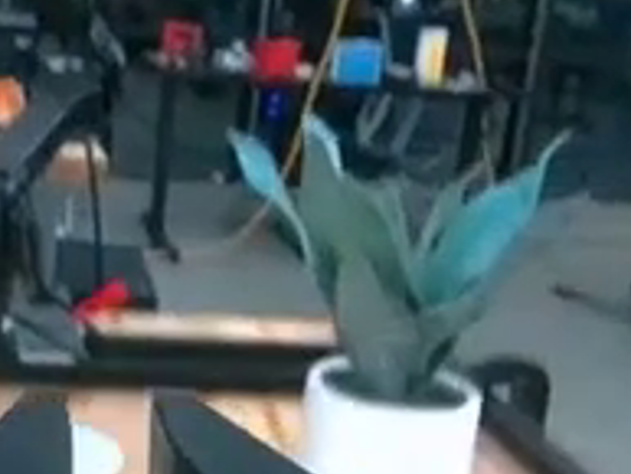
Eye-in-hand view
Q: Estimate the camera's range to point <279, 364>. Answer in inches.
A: 33.1 inches, roughly.
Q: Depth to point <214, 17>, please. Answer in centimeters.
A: It's about 432.2 centimeters away.
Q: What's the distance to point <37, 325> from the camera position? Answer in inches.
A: 31.0 inches.
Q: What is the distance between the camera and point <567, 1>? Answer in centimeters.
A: 476.9 centimeters from the camera.
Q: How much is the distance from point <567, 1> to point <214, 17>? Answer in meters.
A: About 1.463 meters, straight-line.
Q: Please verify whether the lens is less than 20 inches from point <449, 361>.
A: No
